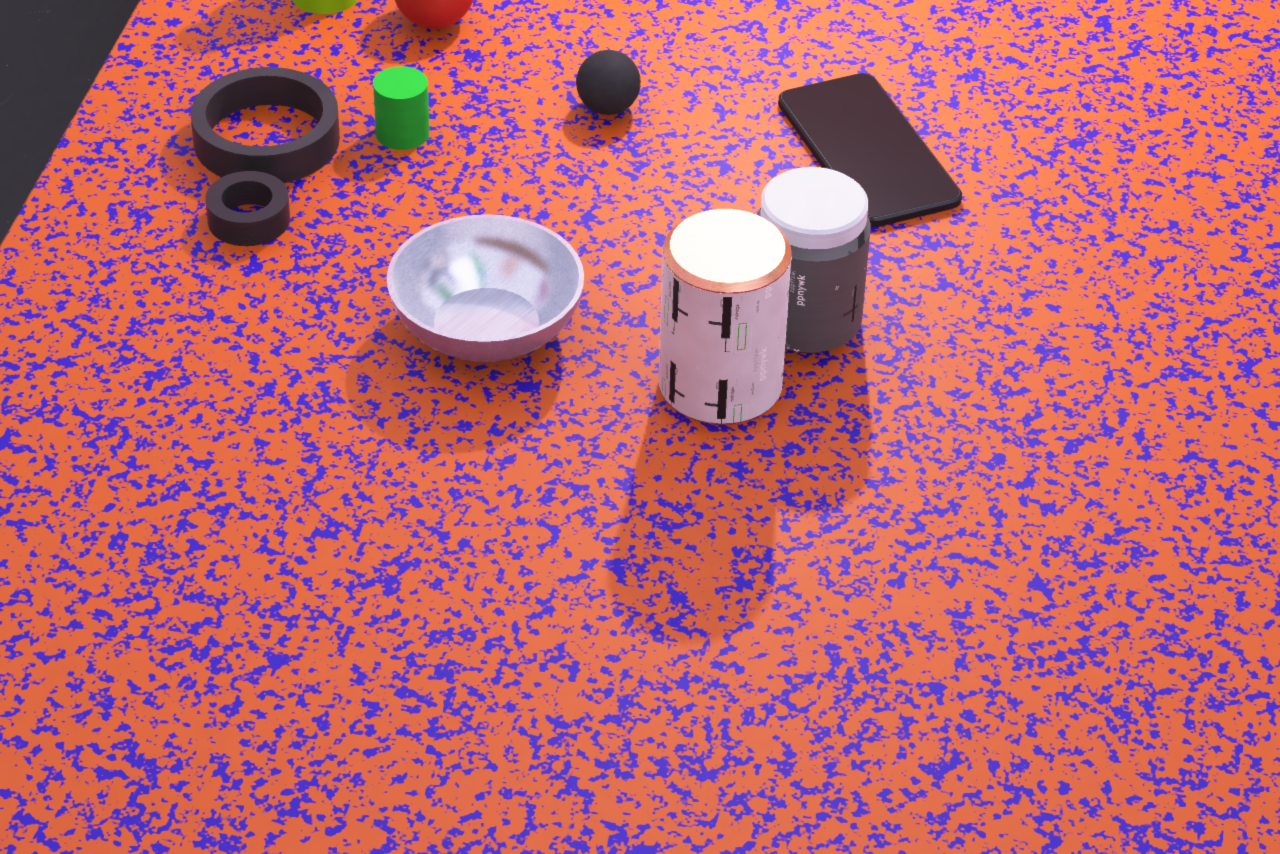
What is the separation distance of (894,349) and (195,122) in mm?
479

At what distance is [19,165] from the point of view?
3.416 meters

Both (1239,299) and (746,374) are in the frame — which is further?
(1239,299)

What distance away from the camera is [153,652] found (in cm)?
164.2

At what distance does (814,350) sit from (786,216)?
0.094 meters

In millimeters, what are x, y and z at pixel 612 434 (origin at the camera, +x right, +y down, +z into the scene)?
(-16, 4, 1776)

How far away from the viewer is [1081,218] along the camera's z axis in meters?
1.934

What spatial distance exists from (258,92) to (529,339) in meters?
0.330

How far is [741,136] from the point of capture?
1.990 metres

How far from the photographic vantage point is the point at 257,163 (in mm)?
1930

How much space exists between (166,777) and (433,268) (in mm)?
414

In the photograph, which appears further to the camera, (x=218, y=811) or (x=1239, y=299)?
(x=1239, y=299)

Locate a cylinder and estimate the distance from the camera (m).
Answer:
[401,108], 1.949 m

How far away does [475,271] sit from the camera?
1866 millimetres

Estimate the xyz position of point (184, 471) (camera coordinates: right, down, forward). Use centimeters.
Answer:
(-26.3, 2.6, 174.6)

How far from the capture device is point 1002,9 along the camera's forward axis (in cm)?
210.2

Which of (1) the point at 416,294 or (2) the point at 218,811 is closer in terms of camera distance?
(2) the point at 218,811

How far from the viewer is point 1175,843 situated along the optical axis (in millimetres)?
1559
